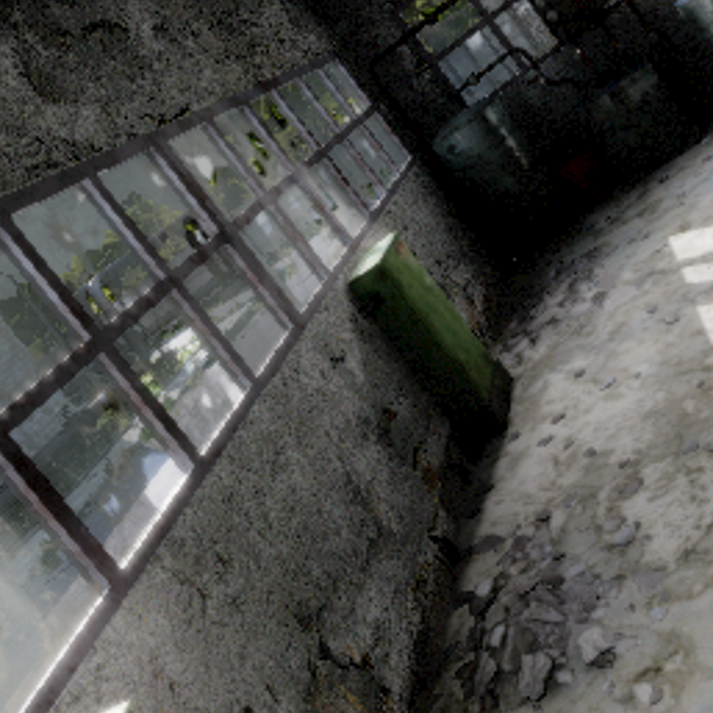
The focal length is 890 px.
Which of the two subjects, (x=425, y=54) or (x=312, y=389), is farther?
(x=425, y=54)

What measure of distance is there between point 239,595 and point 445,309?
5819 mm

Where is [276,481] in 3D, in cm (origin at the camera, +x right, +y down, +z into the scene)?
(-65, 93, 723)

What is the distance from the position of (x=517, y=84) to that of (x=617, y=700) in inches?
487

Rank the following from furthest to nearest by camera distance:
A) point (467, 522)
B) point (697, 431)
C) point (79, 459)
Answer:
point (79, 459)
point (467, 522)
point (697, 431)

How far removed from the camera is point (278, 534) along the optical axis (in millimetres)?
6921

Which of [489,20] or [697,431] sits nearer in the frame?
[697,431]

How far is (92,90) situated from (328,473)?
411 cm

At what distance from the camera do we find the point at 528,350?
40.4ft

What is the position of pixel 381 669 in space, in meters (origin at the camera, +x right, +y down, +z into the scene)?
(0.17, 2.29, 7.15)

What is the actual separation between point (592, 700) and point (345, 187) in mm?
7796

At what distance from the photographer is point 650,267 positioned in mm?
11871

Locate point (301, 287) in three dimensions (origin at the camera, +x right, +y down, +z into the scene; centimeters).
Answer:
(-220, -286, 3415)

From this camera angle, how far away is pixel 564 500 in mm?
8596

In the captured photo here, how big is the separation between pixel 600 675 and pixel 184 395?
82.9 feet

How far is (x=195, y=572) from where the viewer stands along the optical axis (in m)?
5.97

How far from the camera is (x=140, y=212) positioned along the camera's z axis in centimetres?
5870

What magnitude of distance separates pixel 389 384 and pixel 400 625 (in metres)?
2.94

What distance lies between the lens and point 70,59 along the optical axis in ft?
25.8

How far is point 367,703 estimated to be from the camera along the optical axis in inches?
268

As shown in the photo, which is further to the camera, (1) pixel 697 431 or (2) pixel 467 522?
(2) pixel 467 522

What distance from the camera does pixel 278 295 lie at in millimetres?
8954

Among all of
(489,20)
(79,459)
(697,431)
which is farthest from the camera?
(79,459)
